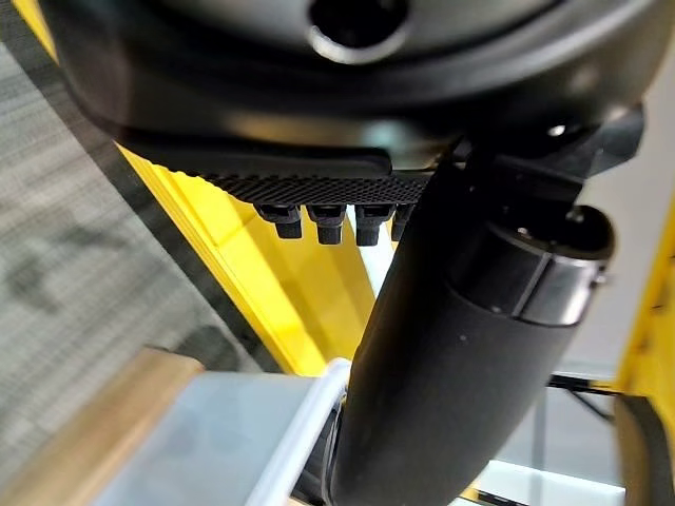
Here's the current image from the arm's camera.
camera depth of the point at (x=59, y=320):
58.1 centimeters
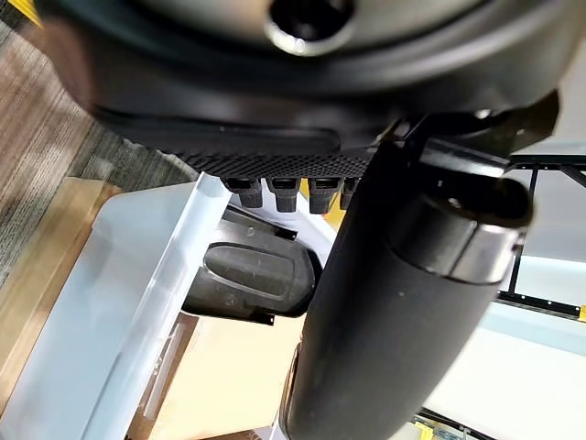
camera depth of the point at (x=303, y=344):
7.5 centimeters
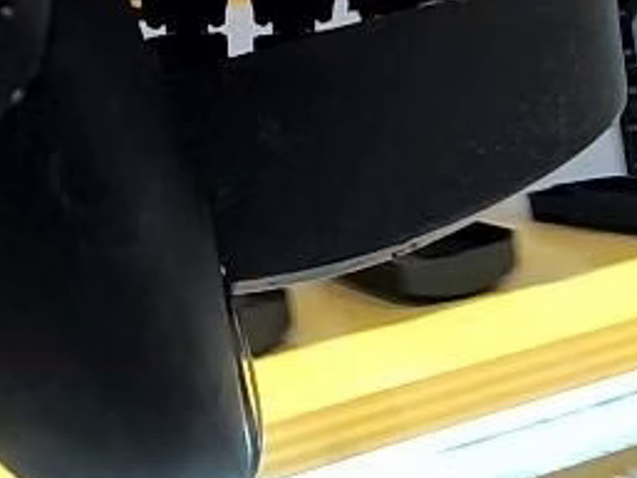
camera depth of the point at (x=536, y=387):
52.6 centimeters
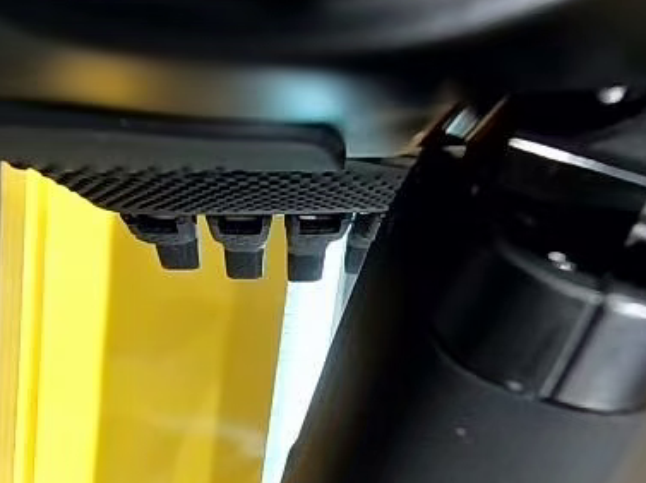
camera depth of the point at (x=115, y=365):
57.1 centimeters
